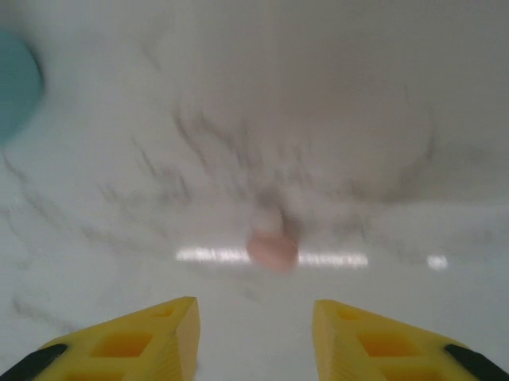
Carrying the small pinkish earbud at (272, 250) to the teal case at (12, 87) means a horizontal move to the left in the frame.
The way the teal case at (12, 87) must go, vertically in the frame, to land at the small pinkish earbud at (272, 250) is down.
